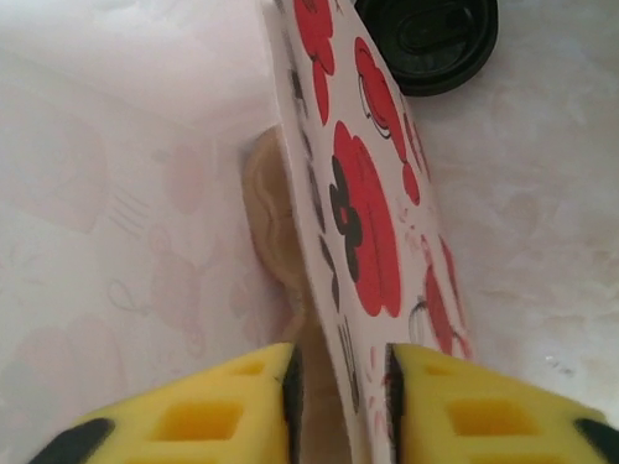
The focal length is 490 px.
1. Does the hand's line of travel pass the loose black lid at a distance of 3.2 cm or less? Yes or no?
No.
2. Along the gripper's pointing direction, how far is the fingertip plane from the loose black lid? In centimetres, please.
26.2
